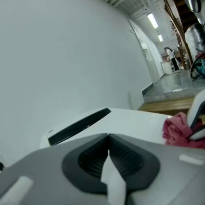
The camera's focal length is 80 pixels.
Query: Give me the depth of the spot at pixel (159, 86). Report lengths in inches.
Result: I'd say 59.6 inches.
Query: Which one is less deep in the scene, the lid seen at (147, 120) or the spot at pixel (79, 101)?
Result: Closer: the lid seen at (147, 120)
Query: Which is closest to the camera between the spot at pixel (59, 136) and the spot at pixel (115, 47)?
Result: Looks like the spot at pixel (59, 136).
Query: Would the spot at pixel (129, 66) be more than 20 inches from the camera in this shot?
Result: Yes
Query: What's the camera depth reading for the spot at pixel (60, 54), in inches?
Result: 18.7 inches or so.
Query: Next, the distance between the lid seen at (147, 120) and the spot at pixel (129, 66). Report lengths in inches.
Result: Looks like 39.6 inches.
